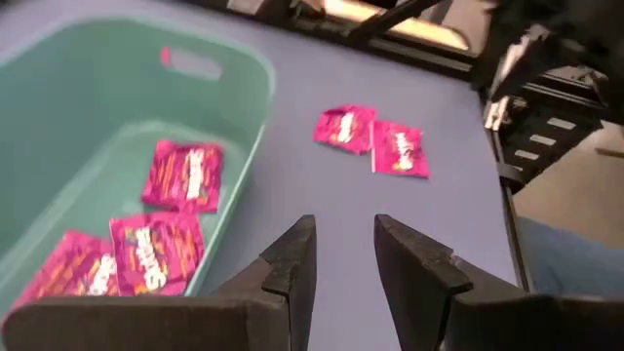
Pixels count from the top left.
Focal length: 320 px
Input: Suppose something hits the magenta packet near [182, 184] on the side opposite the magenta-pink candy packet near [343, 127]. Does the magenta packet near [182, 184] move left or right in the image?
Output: Right
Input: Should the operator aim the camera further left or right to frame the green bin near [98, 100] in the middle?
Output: Left
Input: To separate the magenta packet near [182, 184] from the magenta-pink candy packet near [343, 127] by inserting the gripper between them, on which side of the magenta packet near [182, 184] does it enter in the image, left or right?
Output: Right
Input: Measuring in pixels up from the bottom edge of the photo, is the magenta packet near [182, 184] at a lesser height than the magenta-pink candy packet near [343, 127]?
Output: Yes
